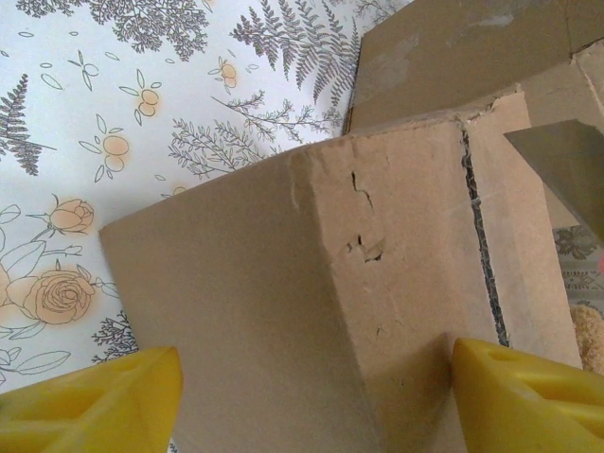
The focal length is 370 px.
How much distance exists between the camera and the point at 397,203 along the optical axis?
8.4 cm

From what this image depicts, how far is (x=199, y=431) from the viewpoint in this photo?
14.8cm

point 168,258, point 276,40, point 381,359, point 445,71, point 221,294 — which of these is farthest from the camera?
point 276,40

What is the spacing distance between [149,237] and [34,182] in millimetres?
92

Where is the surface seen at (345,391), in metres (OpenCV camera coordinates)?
(0.009, 0.034, 0.075)

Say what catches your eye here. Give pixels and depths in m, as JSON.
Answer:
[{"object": "box", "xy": [284, 284], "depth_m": 0.078}]

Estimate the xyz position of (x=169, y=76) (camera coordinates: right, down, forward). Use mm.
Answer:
(-81, -93, 226)

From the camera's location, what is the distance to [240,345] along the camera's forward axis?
0.328 feet

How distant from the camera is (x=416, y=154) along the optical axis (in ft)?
0.30

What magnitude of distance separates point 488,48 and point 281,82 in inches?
5.65

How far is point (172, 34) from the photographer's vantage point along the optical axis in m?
0.23

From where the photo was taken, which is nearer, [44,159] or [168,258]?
[168,258]

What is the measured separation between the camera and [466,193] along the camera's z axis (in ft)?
0.35

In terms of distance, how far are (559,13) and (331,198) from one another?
21.7 cm

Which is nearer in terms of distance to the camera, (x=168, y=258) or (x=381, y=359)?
(x=381, y=359)

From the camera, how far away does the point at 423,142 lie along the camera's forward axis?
93 mm

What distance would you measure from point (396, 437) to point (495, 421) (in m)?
0.02

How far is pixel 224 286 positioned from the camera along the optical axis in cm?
9.6
